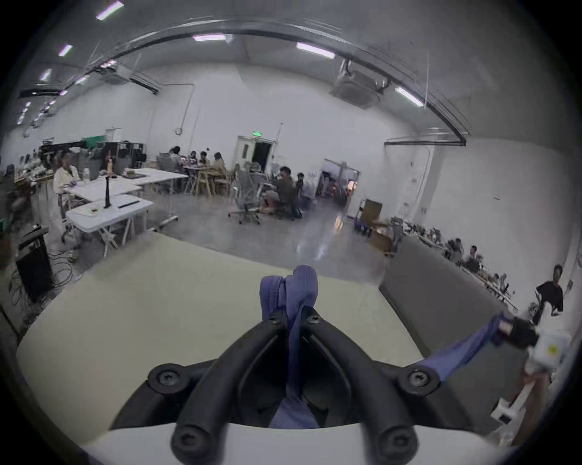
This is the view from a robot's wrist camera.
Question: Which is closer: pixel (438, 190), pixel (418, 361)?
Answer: pixel (418, 361)

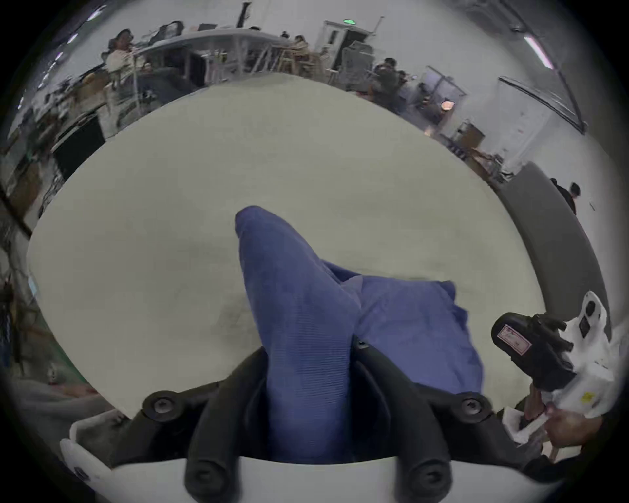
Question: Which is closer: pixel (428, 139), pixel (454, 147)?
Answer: pixel (428, 139)

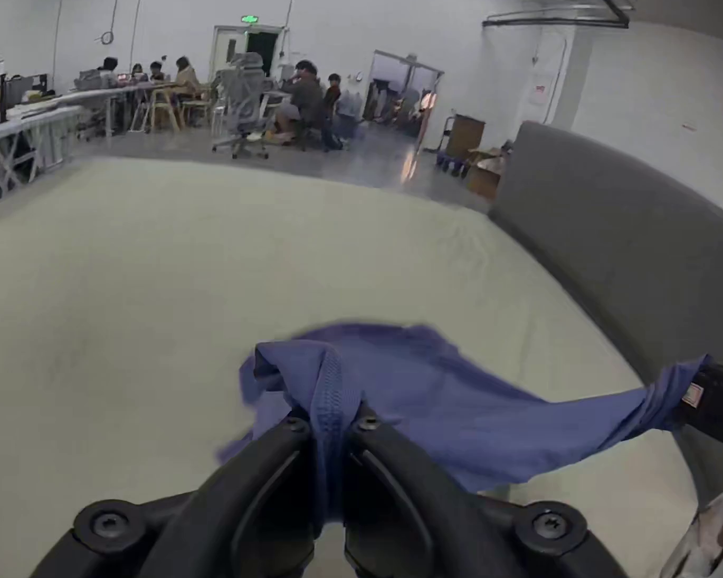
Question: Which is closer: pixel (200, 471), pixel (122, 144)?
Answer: pixel (200, 471)

